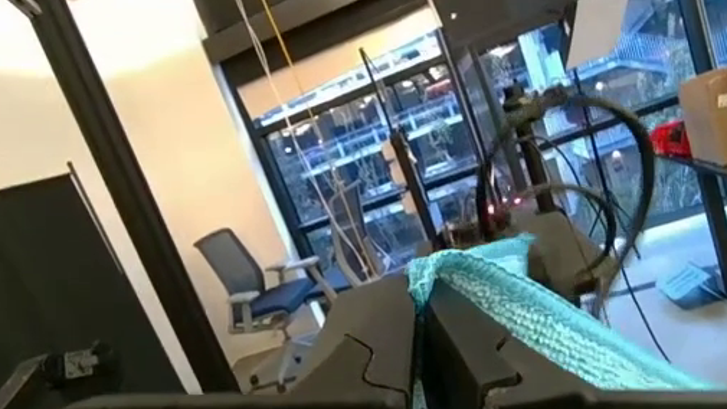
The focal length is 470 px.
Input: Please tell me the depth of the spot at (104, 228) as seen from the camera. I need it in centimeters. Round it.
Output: In camera coordinates, the spot at (104, 228) has a depth of 258 centimeters.
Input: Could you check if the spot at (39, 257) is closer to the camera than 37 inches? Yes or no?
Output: No
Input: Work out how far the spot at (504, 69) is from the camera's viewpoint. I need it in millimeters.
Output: In camera coordinates, the spot at (504, 69) has a depth of 3383 millimeters.
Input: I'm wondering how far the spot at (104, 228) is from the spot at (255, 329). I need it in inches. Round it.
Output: In the real scene, the spot at (255, 329) and the spot at (104, 228) are separated by 46 inches, point to point.
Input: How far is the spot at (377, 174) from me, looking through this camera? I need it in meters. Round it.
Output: The camera is separated from the spot at (377, 174) by 3.75 meters.
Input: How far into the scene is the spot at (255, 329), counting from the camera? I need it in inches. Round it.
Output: In this image, the depth of the spot at (255, 329) is roughly 126 inches.
